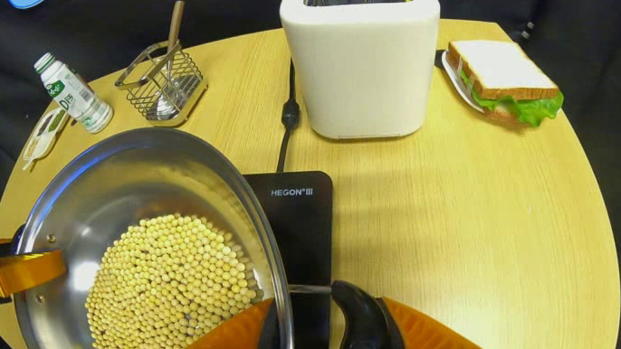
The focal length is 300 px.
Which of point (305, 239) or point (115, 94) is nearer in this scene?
point (305, 239)

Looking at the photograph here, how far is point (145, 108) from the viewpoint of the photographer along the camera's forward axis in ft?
1.216

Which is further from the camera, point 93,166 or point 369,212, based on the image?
point 369,212

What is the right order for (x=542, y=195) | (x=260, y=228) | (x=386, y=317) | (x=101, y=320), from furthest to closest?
(x=542, y=195) → (x=101, y=320) → (x=260, y=228) → (x=386, y=317)

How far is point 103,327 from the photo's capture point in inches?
6.83

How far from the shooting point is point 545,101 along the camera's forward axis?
0.725ft

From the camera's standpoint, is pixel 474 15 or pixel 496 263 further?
pixel 474 15

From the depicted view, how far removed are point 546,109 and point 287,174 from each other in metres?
0.269

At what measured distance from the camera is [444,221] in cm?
23.7

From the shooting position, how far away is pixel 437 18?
0.161 metres

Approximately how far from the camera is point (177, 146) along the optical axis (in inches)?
6.95

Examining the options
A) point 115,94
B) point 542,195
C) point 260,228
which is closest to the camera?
point 260,228

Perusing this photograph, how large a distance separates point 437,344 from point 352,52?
20.0 centimetres

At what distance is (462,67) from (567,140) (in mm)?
163

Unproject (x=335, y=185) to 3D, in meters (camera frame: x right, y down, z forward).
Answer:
(0.024, 0.012, 0.281)

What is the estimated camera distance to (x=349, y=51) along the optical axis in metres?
0.188

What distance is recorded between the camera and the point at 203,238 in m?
0.208

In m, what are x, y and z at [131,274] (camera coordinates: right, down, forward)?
(-0.153, 0.095, 0.201)

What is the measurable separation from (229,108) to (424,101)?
25.7cm

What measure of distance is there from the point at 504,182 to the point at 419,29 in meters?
0.183

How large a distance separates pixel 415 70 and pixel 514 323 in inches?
9.94

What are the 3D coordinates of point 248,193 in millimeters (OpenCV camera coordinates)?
(-30, 10, 137)

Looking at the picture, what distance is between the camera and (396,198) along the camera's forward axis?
259 millimetres
